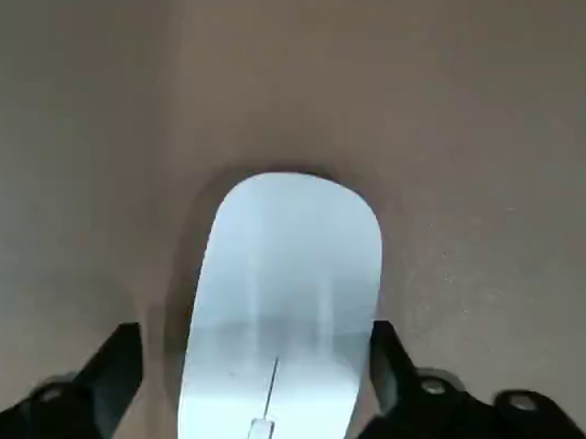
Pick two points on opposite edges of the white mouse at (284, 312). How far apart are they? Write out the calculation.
True span ≈ 5.7 cm
Endpoints: (196, 298), (371, 327)
Span in pixels = √((371 − 196)² + (327 − 298)²) = 177 px
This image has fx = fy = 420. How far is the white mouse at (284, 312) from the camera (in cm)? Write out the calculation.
Depth = focal length × true span ÷ span in pixels = 420 × 5.7 ÷ 177 = 13.5 cm
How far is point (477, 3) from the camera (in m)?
0.138
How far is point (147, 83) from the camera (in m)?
0.138
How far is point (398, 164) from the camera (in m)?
0.142
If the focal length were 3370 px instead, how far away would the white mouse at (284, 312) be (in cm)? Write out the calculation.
Depth = focal length × true span ÷ span in pixels = 3370 × 5.7 ÷ 177 = 108.5 cm
